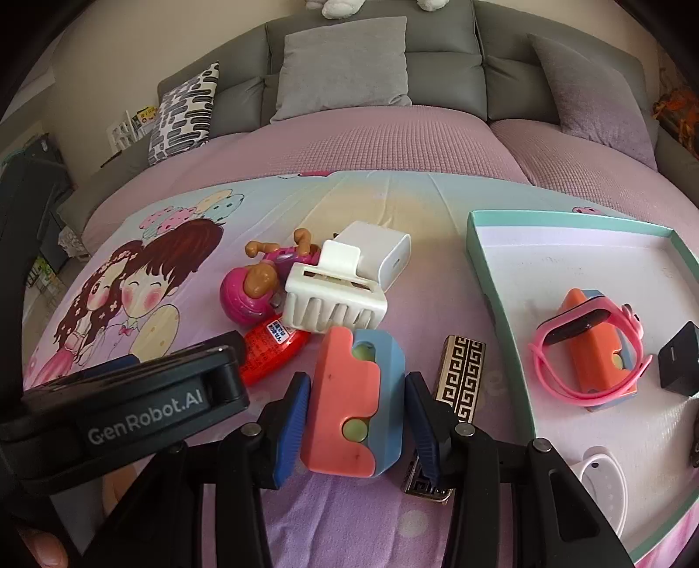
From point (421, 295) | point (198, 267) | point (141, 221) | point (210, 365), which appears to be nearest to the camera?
point (210, 365)

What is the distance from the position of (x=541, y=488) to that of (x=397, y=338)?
11.0 centimetres

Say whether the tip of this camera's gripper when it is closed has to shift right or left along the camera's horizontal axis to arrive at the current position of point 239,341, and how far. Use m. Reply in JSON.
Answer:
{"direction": "left", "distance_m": 0.060}

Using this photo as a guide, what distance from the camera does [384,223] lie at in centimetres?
21.1

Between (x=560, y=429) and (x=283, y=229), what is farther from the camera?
(x=283, y=229)

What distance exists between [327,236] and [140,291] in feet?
0.675

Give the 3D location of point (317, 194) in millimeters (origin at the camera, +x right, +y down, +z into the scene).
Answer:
(-38, -119, 260)

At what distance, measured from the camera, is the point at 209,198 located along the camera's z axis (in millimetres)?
320

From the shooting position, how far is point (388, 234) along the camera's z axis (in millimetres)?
170

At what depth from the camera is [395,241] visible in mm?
164

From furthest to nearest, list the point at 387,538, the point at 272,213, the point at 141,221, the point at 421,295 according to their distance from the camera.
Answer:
the point at 141,221 → the point at 272,213 → the point at 421,295 → the point at 387,538

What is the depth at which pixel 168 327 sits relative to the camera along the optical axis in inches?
7.13

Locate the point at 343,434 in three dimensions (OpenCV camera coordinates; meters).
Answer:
(-0.004, 0.051, 0.100)

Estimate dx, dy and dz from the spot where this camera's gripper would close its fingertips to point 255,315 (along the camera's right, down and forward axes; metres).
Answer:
(-0.059, -0.033, 0.022)

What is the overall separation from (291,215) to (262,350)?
151 millimetres

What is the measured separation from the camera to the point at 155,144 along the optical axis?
0.731 m

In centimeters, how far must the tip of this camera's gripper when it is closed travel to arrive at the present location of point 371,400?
2.3

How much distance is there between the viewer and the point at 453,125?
41.6cm

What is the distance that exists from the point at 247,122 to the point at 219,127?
0.396ft

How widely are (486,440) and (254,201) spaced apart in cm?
30.8

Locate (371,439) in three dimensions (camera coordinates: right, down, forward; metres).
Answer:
(0.007, 0.052, 0.098)

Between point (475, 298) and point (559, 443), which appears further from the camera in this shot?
point (475, 298)

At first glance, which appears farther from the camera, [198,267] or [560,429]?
[198,267]

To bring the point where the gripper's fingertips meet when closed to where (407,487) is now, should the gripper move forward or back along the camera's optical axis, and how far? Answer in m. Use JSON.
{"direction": "back", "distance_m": 0.030}

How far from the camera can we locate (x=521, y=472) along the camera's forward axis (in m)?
0.060

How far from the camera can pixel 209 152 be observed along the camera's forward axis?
651mm

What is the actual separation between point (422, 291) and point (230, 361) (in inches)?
5.00
